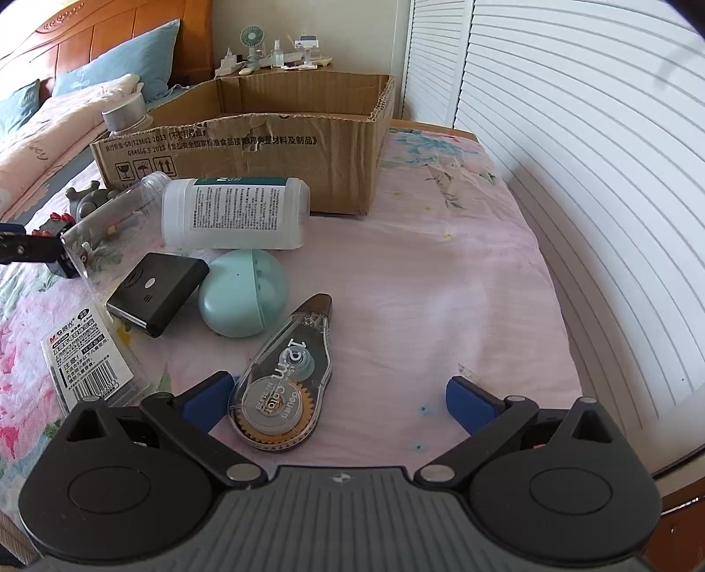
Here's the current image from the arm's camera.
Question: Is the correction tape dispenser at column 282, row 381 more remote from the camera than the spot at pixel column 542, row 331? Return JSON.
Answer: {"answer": false}

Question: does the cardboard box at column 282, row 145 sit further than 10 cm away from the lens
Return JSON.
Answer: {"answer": true}

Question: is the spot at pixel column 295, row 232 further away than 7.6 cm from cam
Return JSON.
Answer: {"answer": true}

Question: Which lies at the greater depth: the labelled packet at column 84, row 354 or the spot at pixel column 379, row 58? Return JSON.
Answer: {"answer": "spot at pixel column 379, row 58"}

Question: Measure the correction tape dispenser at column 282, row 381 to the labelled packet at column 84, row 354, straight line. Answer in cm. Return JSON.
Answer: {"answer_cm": 12.2}

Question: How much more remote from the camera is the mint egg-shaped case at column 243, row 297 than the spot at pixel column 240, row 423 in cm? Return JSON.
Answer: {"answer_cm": 3.3}

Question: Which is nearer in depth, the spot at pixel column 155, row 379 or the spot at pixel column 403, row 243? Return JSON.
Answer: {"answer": "spot at pixel column 155, row 379"}

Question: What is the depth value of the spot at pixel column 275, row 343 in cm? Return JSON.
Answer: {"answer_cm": 15.1}

